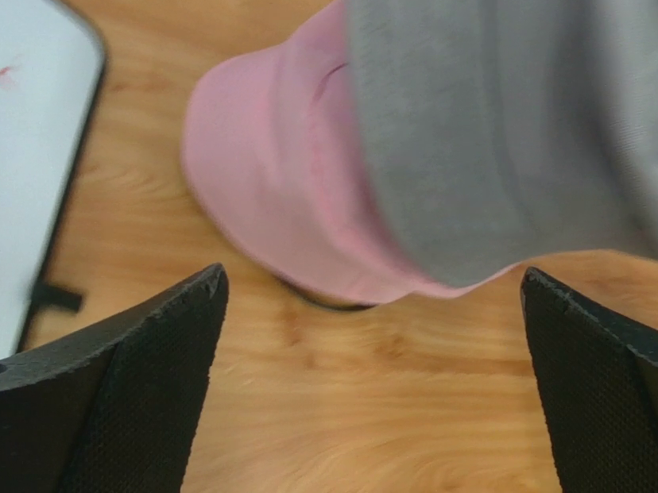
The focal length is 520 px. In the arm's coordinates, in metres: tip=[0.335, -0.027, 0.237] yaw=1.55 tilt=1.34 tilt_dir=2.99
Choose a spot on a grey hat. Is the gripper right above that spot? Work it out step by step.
Grey hat: at (576, 100)
Where the gripper would land: (198, 370)
Error right in the picture ≈ 0.051 m
Error up in the picture ≈ 0.057 m
Picture right, in the arm's axes = (cos(yaw), sin(yaw)) = (cos(1.55), sin(1.55)) = (0.021, 1.000)
Picture up, in the arm's axes = (-sin(yaw), cos(yaw)) = (-1.000, 0.021)
Move = error right × picture right + error up × picture up = 0.051 × (0.021, 1.000) + 0.057 × (-1.000, 0.021) = (-0.056, 0.052) m
Target = tip + move = (0.335, -0.027) + (-0.056, 0.052) = (0.279, 0.025) m
Distance to move = √((-0.056)² + 0.052²) = 0.076 m
Lined up (within 0.02 m)? 0.076 ≥ 0.02, so no
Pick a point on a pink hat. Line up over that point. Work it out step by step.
Pink hat: at (272, 178)
Where the gripper would land: (198, 370)
Error right in the picture ≈ -0.006 m, ignoring height (the point only appears right of the landing spot because of the viewpoint)
Error up in the picture ≈ 0.075 m
Picture right, in the arm's axes = (cos(yaw), sin(yaw)) = (cos(1.55), sin(1.55)) = (0.021, 1.000)
Picture up, in the arm's axes = (-sin(yaw), cos(yaw)) = (-1.000, 0.021)
Move = error right × picture right + error up × picture up = -0.006 × (0.021, 1.000) + 0.075 × (-1.000, 0.021) = (-0.075, -0.004) m
Target = tip + move = (0.335, -0.027) + (-0.075, -0.004) = (0.260, -0.031) m
Distance to move = √((-0.075)² + (-0.004)²) = 0.075 m
Already lined up (within 0.02 m)? 0.075 ≥ 0.02, so no
